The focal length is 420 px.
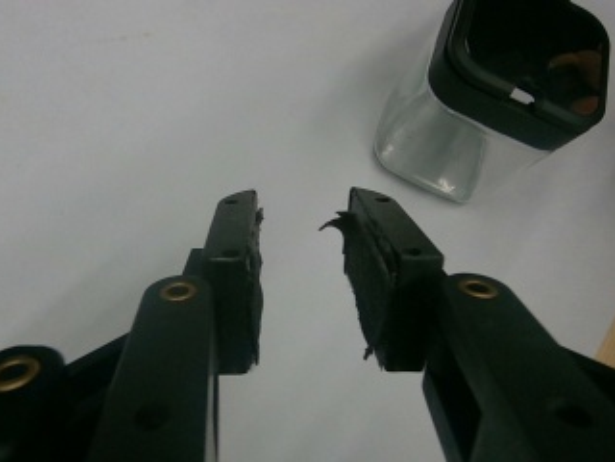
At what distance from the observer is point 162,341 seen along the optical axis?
6.1cm

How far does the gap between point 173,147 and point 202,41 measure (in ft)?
0.26

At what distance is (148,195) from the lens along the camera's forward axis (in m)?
0.21

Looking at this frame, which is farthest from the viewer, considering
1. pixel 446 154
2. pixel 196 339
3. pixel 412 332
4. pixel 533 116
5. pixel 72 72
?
pixel 446 154

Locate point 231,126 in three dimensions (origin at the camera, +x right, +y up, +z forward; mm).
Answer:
(-44, 61, 238)

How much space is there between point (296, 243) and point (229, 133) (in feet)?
0.24

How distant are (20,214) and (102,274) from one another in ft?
0.16

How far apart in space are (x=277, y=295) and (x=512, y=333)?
154 mm

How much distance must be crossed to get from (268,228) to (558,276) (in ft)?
0.59

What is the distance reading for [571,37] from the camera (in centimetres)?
20.3

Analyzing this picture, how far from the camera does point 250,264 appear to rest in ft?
0.28

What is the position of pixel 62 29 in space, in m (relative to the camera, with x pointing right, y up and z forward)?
(-0.143, 0.117, 0.231)

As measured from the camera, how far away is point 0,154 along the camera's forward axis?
197 mm

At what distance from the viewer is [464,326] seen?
6.8 centimetres

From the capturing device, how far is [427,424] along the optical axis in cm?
21.1

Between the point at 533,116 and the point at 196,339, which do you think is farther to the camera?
the point at 533,116

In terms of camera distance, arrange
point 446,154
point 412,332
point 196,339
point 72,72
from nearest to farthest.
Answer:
point 196,339 → point 412,332 → point 72,72 → point 446,154

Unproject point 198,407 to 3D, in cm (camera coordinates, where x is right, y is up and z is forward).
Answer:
(-1.4, -2.2, 5.1)

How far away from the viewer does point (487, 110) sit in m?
0.19

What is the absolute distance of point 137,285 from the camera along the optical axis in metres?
0.19

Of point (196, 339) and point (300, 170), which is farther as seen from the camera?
point (300, 170)

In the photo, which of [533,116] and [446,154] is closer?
[533,116]

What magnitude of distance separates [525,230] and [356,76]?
0.14 meters
